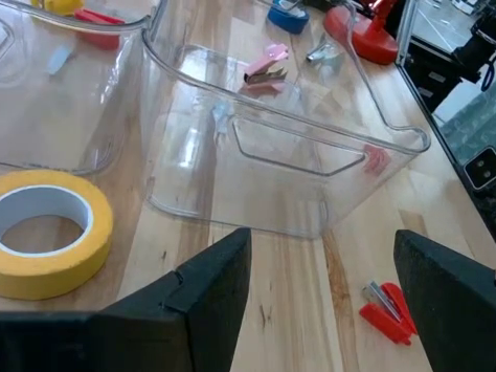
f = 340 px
Prompt: Which way is the yellow tape roll at (x=34, y=226) from the fingertips, left or right, and how far? Reply in plain English.
Response: Around 15.6 cm left.

Prompt: What advance is still needed to bring the fingertips level with the yellow tape roll at (x=34, y=226)? Reply in plain English.
Response: It's 7.1 cm.

